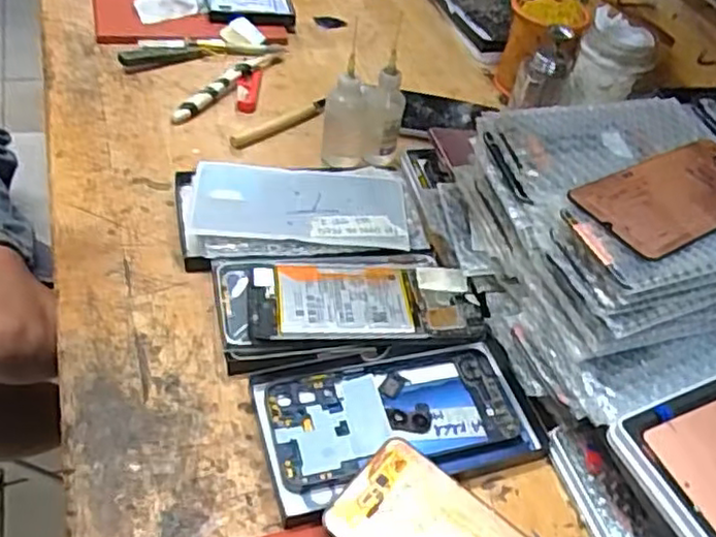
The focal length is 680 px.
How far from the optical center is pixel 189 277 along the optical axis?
51.2 cm

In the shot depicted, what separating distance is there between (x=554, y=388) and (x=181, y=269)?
282 millimetres

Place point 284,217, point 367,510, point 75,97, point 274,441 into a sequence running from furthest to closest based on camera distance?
point 75,97 > point 284,217 > point 274,441 > point 367,510

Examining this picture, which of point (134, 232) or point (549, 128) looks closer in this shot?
point (549, 128)

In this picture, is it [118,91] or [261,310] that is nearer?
[261,310]

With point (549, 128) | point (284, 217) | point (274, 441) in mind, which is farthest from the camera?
point (284, 217)

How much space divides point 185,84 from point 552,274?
16.71 inches

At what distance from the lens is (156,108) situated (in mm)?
646

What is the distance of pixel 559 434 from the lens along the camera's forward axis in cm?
43.5

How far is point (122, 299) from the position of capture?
1.603 feet

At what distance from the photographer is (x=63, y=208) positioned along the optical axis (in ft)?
1.78

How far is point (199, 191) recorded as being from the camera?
0.54m

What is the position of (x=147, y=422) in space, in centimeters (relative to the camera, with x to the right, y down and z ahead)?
(-12.4, 9.2, 42.6)

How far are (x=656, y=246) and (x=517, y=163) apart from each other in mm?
114

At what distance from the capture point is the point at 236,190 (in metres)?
0.54

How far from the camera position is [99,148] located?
23.42 inches

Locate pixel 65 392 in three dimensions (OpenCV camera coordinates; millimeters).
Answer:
(-172, 74, 433)

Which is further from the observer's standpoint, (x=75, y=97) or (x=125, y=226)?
(x=75, y=97)

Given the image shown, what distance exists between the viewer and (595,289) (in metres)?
0.38

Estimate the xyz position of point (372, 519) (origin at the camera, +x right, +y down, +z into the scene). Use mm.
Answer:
(9, 139, 379)

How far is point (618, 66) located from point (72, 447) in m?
0.55

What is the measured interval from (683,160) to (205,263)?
34.4cm

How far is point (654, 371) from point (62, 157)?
1.575 ft
